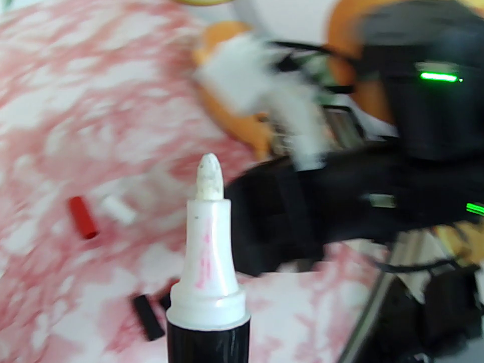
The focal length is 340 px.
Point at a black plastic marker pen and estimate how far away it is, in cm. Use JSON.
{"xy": [208, 319], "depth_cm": 5.3}
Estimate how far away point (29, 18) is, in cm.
39.7
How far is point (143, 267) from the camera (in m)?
0.294
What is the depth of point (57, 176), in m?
0.301
